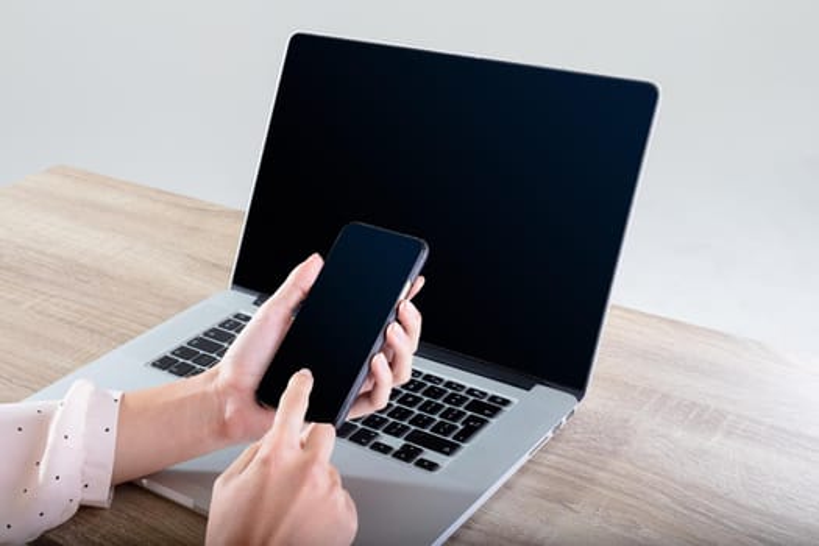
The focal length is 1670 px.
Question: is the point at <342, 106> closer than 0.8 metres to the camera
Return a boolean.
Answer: False

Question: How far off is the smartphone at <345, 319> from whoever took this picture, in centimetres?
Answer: 116.6 centimetres.

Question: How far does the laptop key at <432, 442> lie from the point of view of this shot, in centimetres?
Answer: 118.5 centimetres.

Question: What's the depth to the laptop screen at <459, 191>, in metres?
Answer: 1.316 metres.

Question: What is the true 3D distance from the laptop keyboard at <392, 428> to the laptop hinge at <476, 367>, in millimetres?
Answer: 121 millimetres.

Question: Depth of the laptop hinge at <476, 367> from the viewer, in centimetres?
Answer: 129.7 centimetres.

